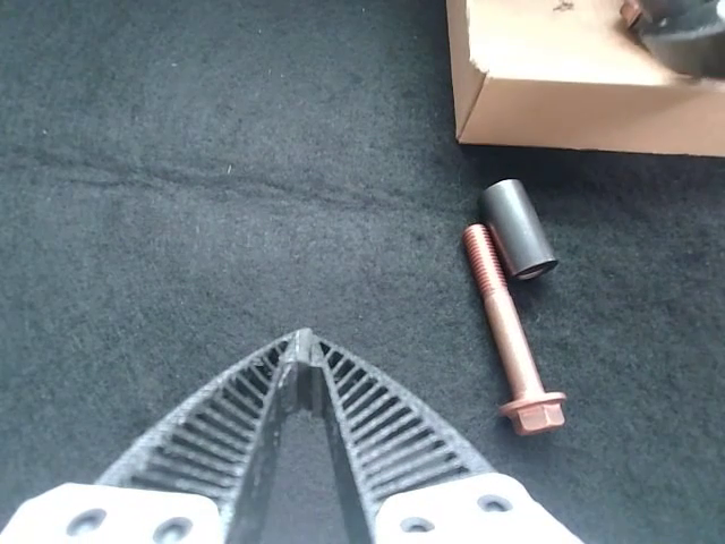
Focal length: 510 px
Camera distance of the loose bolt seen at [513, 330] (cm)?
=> Around 19 cm
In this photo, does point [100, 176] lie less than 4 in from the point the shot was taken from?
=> No
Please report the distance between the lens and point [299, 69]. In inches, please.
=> Around 10 in
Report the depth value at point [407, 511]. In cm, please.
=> Around 7 cm
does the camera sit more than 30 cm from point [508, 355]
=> No
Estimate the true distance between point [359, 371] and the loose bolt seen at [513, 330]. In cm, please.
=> Around 10 cm
